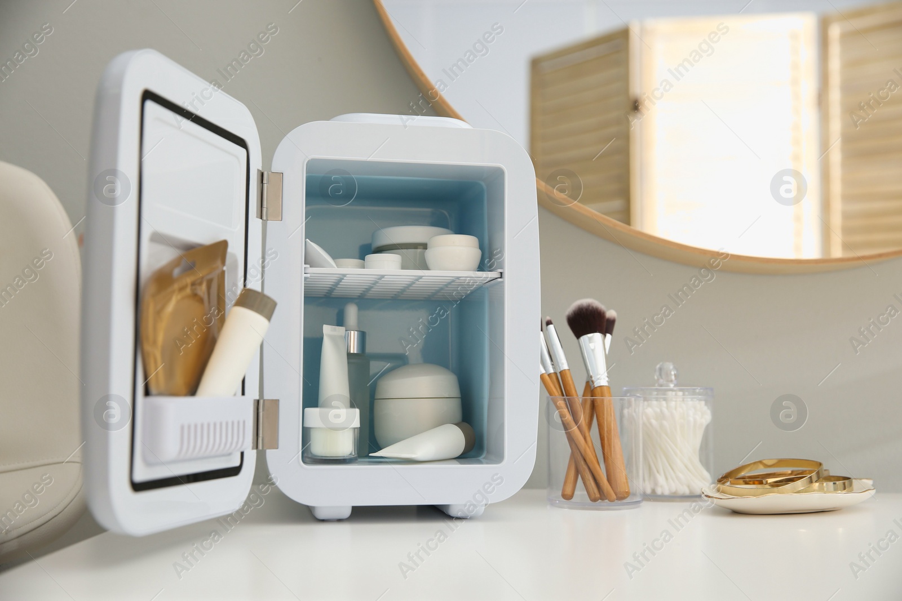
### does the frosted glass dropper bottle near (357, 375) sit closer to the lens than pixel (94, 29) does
yes

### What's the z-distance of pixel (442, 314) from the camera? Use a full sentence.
In camera coordinates, pixel (442, 314) has a depth of 0.732 m.

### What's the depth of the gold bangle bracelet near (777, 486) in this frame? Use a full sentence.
The image puts the gold bangle bracelet near (777, 486) at a depth of 0.654 m.

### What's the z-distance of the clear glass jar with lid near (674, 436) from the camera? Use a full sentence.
Along the camera's viewing axis, the clear glass jar with lid near (674, 436) is 0.700 m out.

